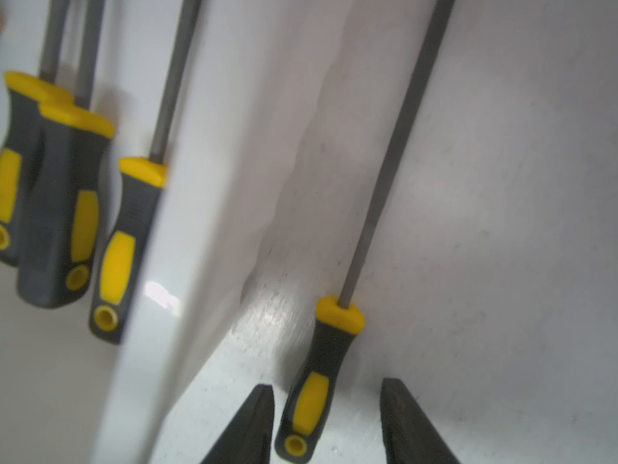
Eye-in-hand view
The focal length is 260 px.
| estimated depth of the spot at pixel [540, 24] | 76 millimetres |
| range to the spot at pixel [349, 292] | 93 millimetres |
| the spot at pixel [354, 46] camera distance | 80 millimetres |
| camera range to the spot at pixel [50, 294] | 81 millimetres |
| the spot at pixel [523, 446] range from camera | 95 millimetres |
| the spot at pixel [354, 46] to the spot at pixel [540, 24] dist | 51 millimetres |
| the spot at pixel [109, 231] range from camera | 93 millimetres |
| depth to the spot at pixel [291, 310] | 96 millimetres |
